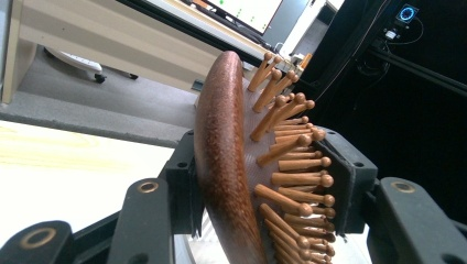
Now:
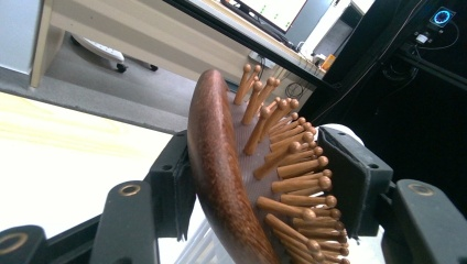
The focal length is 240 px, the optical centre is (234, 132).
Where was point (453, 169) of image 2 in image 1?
[427, 157]
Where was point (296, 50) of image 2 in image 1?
[274, 51]
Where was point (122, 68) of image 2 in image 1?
[101, 78]
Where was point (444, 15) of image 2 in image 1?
[409, 12]
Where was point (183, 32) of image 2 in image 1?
[160, 39]
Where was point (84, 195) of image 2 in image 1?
[49, 212]
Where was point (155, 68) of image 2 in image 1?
[135, 77]
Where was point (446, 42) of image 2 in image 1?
[413, 37]
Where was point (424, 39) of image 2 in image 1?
[393, 35]
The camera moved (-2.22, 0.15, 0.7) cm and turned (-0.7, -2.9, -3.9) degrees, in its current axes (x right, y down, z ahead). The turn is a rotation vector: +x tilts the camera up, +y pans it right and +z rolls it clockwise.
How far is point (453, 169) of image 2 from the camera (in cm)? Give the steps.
Match in image 1: (427, 157)
Lens distortion: small
With the camera's turn undone = (427, 157) rotated by (0.7, 2.9, 3.9) degrees = (445, 169)
Parallax in x = 445 − 453 = -8 px, too small to triangulate
Depth by eye ≈ 101.2 cm
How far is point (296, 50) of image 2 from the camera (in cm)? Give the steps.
Match in image 1: (274, 51)
Lens distortion: small
With the camera's turn undone = (274, 51) rotated by (0.7, 2.9, 3.9) degrees = (292, 50)
Parallax in x = 292 − 296 = -4 px, too small to triangulate
Depth by eye ≈ 158.2 cm
